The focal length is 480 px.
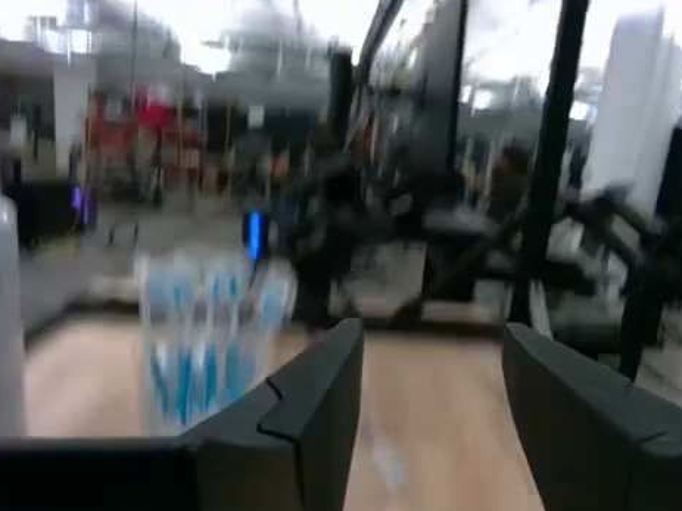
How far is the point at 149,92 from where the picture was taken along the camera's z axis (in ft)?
14.110

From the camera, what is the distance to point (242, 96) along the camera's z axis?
4.275 meters

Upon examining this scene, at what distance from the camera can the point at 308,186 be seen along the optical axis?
1.879 feet

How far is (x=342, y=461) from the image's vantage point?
0.281 feet

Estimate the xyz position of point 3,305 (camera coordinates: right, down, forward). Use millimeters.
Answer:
(-281, 42, 428)

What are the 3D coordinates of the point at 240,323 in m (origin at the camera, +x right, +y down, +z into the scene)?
(-0.098, 0.067, 0.488)

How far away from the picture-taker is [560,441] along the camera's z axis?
7.5 centimetres

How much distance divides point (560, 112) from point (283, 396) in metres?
0.755

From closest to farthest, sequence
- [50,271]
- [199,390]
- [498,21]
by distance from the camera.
1. [199,390]
2. [50,271]
3. [498,21]

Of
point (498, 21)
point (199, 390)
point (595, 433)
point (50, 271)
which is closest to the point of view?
point (595, 433)

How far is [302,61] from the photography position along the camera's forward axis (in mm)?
4163

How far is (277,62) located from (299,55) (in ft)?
0.662

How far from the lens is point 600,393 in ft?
0.222

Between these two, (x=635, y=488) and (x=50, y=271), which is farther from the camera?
(x=50, y=271)

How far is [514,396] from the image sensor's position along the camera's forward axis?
0.311 feet

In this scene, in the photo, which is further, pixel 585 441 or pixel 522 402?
pixel 522 402

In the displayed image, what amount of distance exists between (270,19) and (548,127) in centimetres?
398.3

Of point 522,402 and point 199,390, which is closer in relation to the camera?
point 522,402

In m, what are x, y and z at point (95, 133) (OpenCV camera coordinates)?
(-2.120, -1.062, 4.360)

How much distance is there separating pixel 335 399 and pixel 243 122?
176.57 inches

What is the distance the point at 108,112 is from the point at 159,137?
0.453 m

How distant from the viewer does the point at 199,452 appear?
0.037 meters

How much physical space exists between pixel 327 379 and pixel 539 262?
0.748 metres
